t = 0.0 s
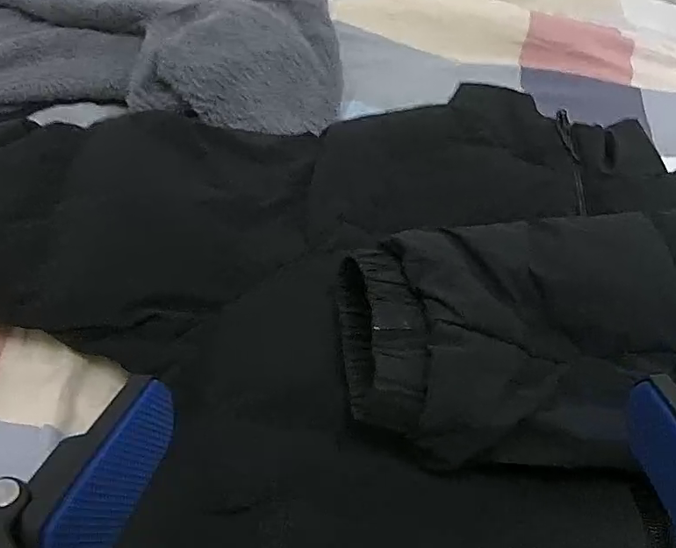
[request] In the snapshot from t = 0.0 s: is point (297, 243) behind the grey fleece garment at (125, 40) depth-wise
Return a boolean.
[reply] false
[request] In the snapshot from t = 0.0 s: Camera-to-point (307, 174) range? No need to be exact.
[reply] roughly 40 centimeters
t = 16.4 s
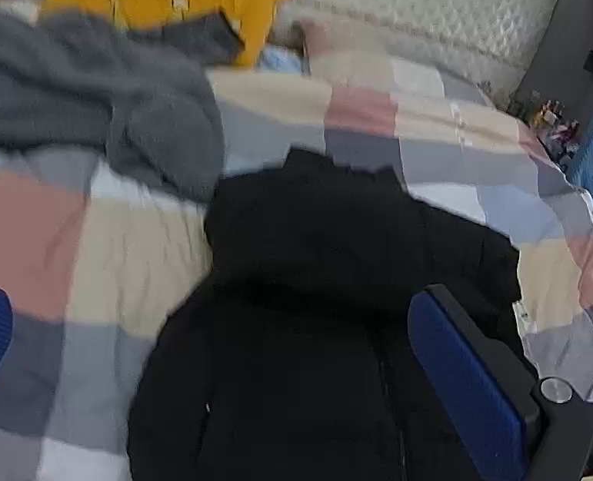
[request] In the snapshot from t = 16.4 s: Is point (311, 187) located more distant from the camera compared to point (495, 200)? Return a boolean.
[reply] false
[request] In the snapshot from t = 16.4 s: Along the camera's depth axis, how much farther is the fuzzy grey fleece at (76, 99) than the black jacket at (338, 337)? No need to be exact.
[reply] roughly 14 centimeters
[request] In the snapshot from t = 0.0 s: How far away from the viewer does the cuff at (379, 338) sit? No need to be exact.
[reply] roughly 26 centimeters
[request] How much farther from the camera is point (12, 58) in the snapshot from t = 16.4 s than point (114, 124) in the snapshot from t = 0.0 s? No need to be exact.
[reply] 33 centimeters
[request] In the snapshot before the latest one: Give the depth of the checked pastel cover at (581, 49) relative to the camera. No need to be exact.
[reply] roughly 67 centimeters
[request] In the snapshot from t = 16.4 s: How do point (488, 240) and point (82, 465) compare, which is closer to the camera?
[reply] point (82, 465)
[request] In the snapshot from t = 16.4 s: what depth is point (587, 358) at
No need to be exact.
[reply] roughly 77 centimeters
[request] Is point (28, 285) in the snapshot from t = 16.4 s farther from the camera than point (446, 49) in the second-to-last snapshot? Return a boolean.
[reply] false
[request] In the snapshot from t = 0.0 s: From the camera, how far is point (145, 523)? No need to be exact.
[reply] roughly 22 centimeters
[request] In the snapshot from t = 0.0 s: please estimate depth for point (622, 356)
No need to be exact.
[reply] roughly 25 centimeters
